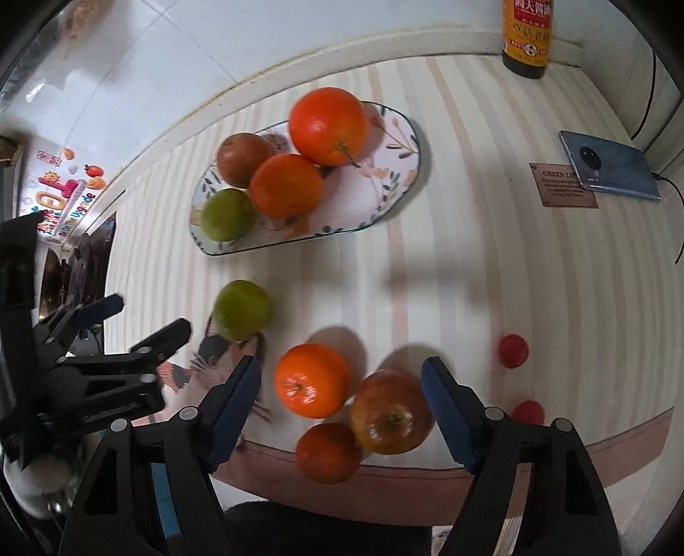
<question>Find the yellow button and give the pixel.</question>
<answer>I don't see any yellow button in this image.</answer>
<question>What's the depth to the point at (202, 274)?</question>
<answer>Estimated at 0.30 m.</answer>
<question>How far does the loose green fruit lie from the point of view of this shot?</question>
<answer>I'd say 0.22 m.</answer>
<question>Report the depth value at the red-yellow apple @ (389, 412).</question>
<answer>The red-yellow apple @ (389, 412) sits about 0.15 m away.</answer>
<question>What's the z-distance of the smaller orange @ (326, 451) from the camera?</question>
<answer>0.17 m from the camera.</answer>
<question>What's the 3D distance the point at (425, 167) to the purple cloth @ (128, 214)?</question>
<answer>I'd need a view that shows the purple cloth, and this one doesn't.</answer>
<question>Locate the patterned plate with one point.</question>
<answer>(367, 192)</answer>
